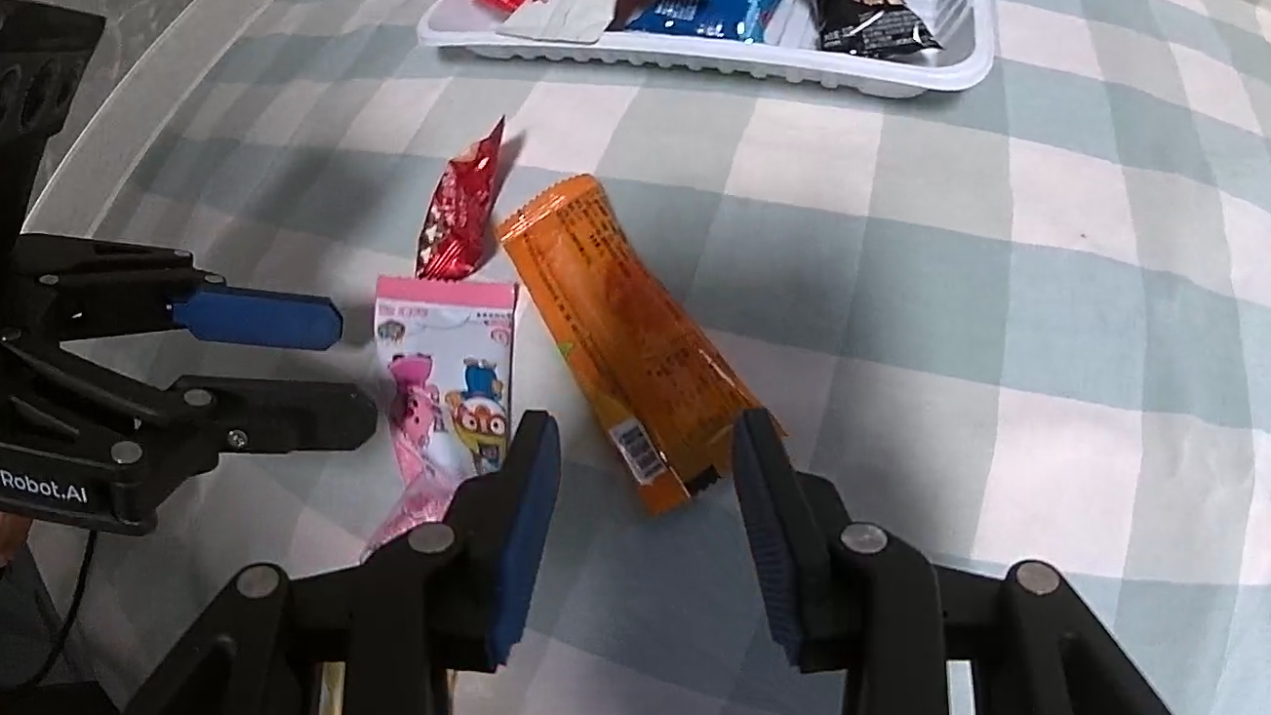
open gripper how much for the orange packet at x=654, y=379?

1.5 in

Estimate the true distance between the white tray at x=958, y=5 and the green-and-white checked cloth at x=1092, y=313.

5.7 in

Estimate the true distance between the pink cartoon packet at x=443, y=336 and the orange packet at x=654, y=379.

2.7 in

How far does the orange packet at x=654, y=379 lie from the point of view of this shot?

6.8 in

